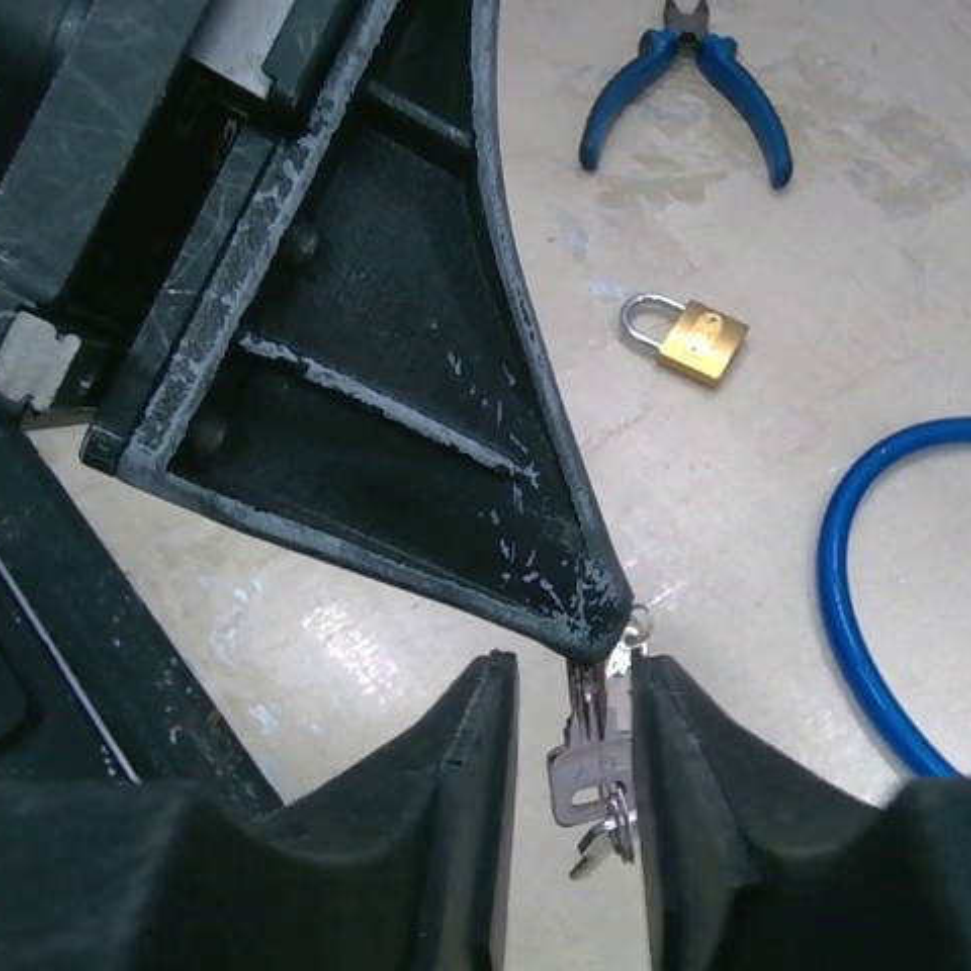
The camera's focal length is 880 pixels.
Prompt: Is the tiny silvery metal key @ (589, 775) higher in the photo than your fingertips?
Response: No.

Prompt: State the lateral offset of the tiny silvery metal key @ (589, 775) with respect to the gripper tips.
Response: 0.2 cm to the right, more or less.

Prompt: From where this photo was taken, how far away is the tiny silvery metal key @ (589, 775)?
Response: The depth is 16.1 cm.

